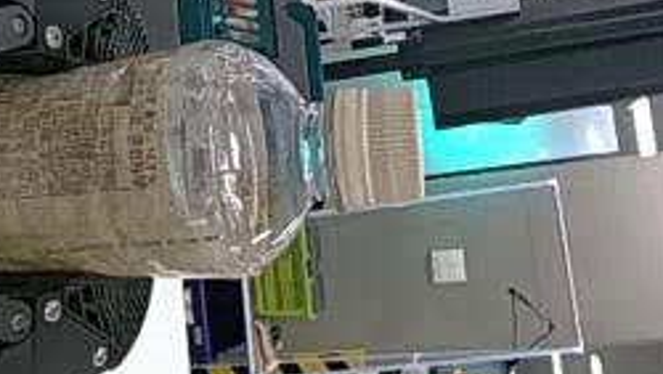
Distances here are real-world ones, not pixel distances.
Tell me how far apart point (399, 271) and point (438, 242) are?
0.629 ft

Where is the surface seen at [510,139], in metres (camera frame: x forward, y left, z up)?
(2.220, -0.702, 0.188)

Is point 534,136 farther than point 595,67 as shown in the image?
Yes

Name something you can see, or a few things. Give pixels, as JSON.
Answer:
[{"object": "beige-capped bottle", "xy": [94, 168]}]

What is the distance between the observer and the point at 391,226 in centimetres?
226.3

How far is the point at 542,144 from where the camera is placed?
7.213 feet

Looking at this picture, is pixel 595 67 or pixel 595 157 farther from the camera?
pixel 595 157

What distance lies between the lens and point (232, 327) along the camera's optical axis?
2139mm

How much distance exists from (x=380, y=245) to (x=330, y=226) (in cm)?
21.5

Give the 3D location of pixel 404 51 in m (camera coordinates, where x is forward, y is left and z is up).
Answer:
(1.522, -0.196, 0.362)

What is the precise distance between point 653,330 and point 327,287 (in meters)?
1.219

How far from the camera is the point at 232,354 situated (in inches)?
91.50

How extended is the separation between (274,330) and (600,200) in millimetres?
1302

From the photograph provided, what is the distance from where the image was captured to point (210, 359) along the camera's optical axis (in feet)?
5.971

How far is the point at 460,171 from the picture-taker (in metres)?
2.250

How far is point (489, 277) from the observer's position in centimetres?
217.9

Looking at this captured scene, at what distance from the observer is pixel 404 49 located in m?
1.525
